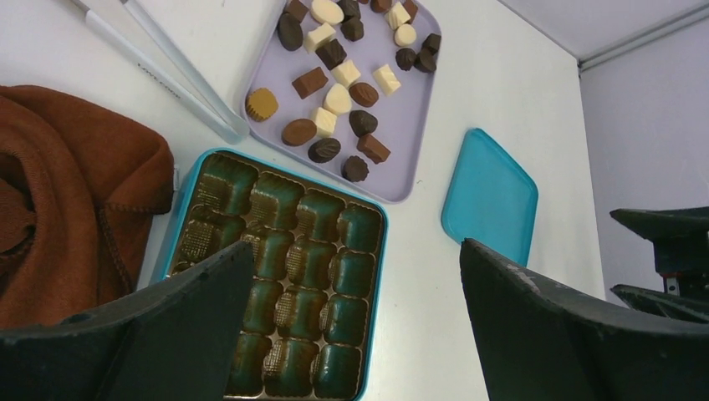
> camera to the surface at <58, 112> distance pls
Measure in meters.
0.258 meters
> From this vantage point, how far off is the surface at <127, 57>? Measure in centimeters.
29.8 centimeters
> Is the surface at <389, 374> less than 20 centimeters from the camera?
no
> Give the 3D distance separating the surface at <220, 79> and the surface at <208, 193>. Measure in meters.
0.126 meters
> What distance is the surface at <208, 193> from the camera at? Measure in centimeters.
28.1 centimeters
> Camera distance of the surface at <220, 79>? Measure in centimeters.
34.2 centimeters
